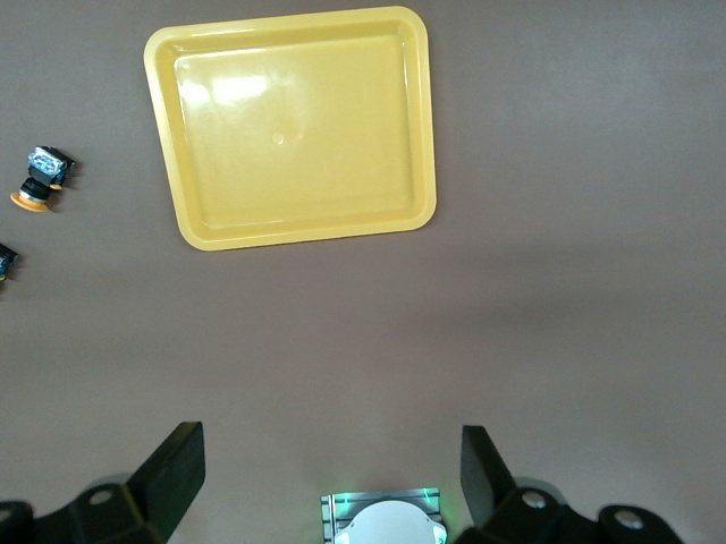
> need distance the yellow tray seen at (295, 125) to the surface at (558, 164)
13.9 in.
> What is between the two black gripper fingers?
A white rounded object with greenish lit edges.
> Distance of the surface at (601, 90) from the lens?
22.3 in.
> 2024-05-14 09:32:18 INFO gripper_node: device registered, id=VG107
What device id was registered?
VG107
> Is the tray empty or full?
The tray is empty.
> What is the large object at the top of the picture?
A yellow rectangular tray.
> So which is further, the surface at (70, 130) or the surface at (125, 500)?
The surface at (70, 130).
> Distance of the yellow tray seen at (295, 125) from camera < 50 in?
Yes.
